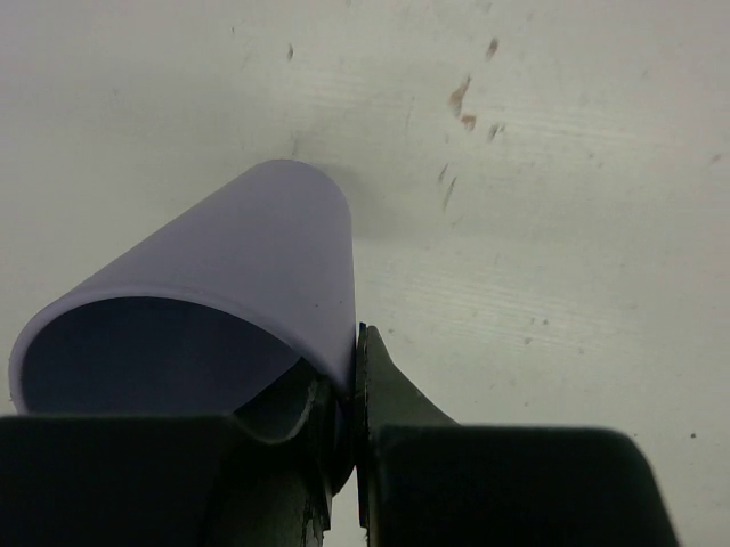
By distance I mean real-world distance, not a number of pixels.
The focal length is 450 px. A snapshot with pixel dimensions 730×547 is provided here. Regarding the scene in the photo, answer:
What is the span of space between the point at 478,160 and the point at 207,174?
15.7cm

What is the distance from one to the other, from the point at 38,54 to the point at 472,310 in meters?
0.291

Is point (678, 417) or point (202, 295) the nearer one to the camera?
point (202, 295)

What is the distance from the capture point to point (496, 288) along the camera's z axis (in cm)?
26.9

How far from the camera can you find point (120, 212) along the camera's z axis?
0.896 feet

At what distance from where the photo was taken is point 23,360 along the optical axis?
10.2cm

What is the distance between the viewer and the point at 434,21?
22.8 cm

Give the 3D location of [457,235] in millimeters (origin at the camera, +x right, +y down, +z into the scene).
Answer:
(50, -24, 261)

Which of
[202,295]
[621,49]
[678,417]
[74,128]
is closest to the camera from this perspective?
[202,295]

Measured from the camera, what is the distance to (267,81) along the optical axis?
0.798 ft

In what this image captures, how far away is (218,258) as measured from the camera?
0.102 meters

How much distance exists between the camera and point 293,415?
7.7cm

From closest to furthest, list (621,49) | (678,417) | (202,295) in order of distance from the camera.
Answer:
1. (202,295)
2. (621,49)
3. (678,417)

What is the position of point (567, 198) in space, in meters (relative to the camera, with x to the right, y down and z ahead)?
(0.110, -0.044, 0.250)

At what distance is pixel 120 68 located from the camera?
9.74 inches

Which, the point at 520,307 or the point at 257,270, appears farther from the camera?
the point at 520,307

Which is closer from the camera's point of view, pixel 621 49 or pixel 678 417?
pixel 621 49

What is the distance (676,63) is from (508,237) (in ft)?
0.395

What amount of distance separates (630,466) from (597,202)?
0.810ft

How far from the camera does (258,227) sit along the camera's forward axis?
0.119 metres

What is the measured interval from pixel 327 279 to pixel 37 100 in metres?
0.249

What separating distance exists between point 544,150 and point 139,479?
0.253 meters

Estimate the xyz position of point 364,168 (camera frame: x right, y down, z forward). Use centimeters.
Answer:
(-0.4, -6.2, 25.3)
